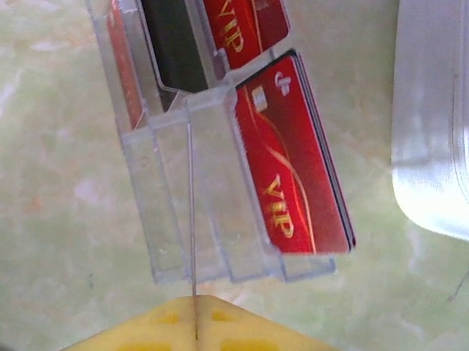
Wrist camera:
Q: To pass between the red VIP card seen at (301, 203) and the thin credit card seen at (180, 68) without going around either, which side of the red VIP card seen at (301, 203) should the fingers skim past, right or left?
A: left
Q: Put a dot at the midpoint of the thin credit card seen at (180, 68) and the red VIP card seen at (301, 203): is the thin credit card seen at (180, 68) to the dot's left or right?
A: left
